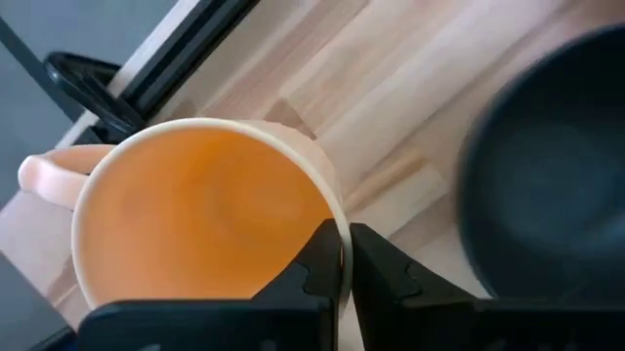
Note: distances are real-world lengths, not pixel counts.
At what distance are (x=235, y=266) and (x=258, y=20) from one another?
0.667 ft

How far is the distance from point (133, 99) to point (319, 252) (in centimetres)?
25.6

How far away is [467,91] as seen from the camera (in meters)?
0.240

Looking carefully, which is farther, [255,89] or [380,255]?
[255,89]

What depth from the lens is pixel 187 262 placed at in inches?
5.28

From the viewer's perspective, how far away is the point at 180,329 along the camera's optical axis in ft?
0.116

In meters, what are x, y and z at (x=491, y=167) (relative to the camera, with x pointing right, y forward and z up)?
(0.116, 0.206, 0.008)

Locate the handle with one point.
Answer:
[44,175]

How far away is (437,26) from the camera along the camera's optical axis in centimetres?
23.9

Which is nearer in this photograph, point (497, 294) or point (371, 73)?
point (497, 294)

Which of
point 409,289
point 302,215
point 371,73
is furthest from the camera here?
point 371,73

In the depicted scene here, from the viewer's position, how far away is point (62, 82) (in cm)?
21.4

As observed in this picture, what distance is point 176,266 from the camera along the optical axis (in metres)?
0.130

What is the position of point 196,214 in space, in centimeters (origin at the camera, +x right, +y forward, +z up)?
(-5.4, 14.5, -1.6)

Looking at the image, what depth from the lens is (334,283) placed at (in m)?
0.065

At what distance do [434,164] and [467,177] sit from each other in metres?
0.054

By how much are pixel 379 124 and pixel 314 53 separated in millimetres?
79

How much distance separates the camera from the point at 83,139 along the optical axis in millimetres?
240

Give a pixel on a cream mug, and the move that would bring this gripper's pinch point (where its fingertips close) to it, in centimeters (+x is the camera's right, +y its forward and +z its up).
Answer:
(195, 214), offset (-6.5, 3.5, 0.3)
